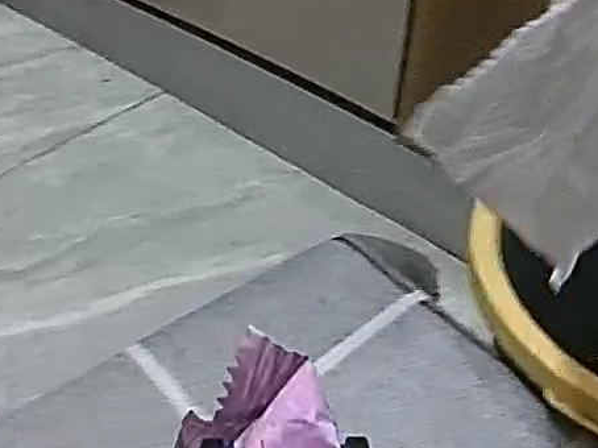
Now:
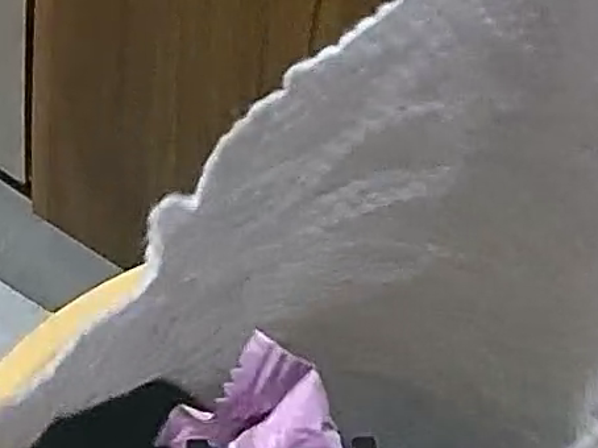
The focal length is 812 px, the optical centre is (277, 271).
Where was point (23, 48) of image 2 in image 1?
[403, 27]
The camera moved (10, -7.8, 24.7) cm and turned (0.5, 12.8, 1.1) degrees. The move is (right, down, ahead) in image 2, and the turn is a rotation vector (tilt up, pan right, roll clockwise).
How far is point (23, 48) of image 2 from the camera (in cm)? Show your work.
Same point in image 1: (403, 27)
Lens distortion: too large to triangulate
Depth ≈ 44.2 cm
